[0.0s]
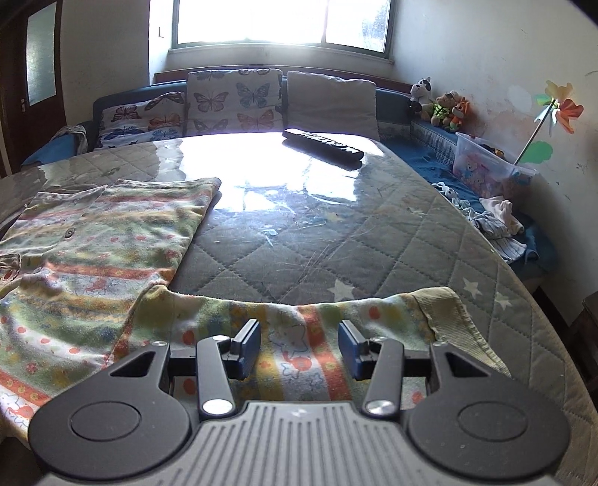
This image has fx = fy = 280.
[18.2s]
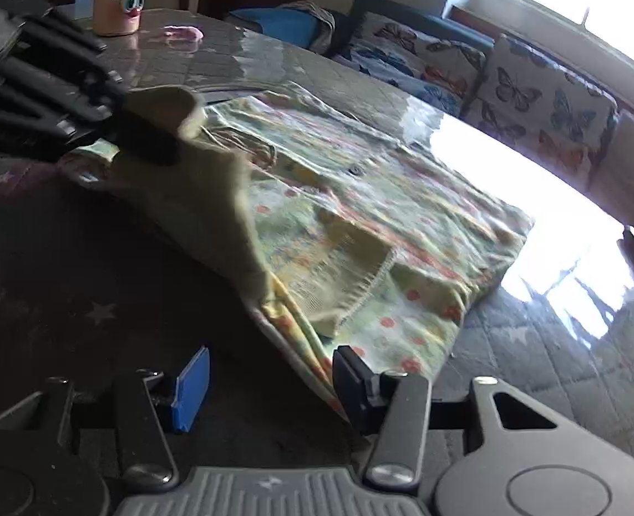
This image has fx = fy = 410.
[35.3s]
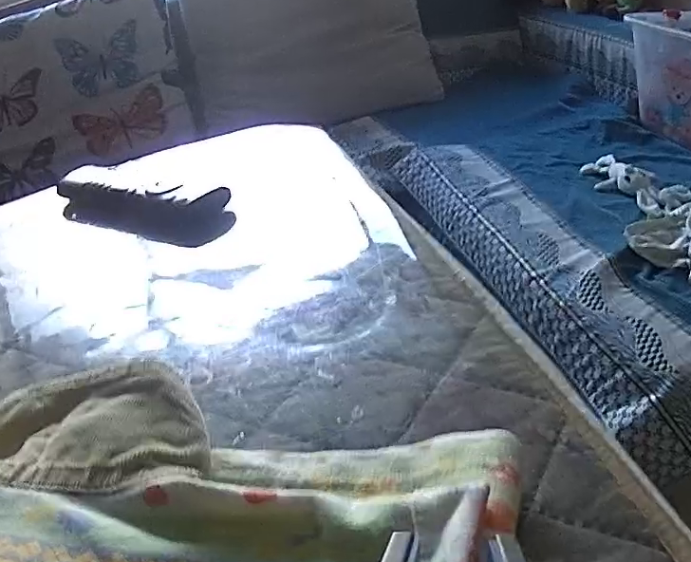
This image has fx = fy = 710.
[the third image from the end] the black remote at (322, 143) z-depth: 0.456 m
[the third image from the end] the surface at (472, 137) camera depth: 1.218 m
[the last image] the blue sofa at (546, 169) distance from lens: 1.244 m
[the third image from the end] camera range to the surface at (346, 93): 1.549 m
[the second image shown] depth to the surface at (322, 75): 0.585 m
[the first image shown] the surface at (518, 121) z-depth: 1.018 m
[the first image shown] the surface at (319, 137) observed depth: 0.481 m
